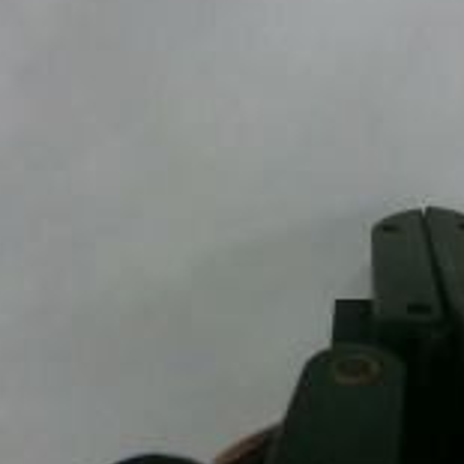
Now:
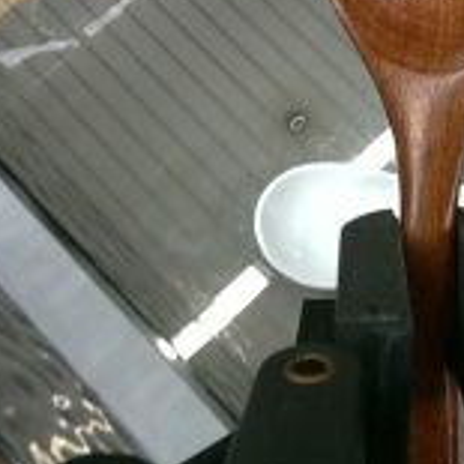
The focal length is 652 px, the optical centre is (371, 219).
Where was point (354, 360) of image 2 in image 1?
on the gripper
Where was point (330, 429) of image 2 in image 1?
on the gripper
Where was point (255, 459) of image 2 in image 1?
on the gripper
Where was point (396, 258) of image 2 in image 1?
on the gripper
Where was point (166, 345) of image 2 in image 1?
out of view
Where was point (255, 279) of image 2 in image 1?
out of view
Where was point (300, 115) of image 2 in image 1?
out of view
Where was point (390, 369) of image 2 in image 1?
on the gripper
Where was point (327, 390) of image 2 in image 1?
on the gripper
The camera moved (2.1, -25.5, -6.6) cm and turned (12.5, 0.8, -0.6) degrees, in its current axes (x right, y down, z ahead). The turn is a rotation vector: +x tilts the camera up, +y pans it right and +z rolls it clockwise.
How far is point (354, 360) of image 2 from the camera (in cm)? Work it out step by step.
Match in image 1: it moves with the camera, so can't triangulate
Depth by eye ≈ 7.2 cm
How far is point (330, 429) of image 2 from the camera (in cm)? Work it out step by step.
Match in image 1: it moves with the camera, so can't triangulate
Depth by eye ≈ 6.1 cm
